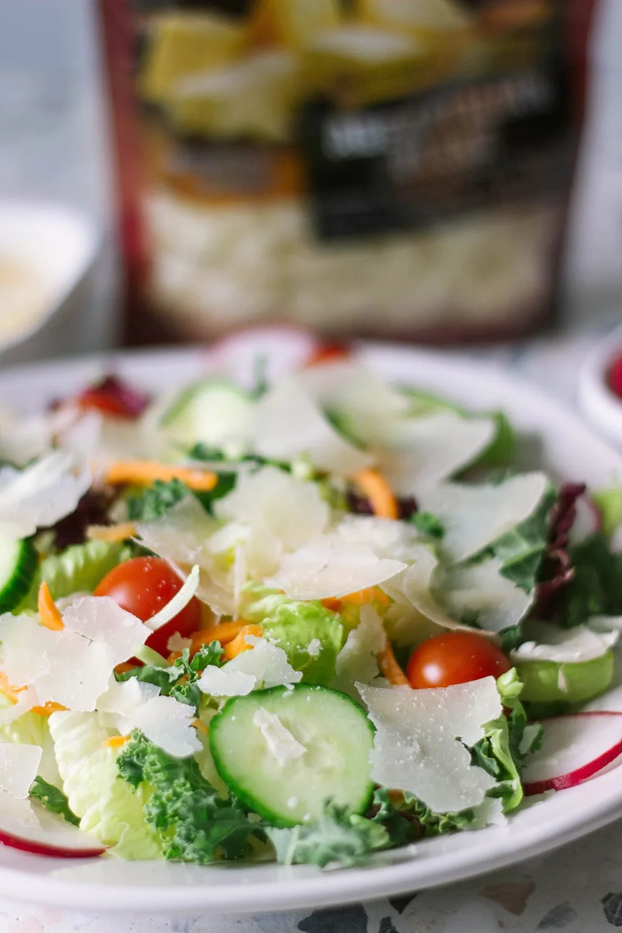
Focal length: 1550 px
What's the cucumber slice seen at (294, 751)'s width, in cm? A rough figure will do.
~4 cm
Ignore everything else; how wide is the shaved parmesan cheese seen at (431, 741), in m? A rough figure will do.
~0.03 m
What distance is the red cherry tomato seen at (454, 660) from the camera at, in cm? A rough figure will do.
~40 cm
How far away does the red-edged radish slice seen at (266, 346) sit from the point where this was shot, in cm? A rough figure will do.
~60 cm
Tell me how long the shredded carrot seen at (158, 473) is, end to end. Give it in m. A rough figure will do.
~0.03 m
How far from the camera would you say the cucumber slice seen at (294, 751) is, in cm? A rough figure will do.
~37 cm
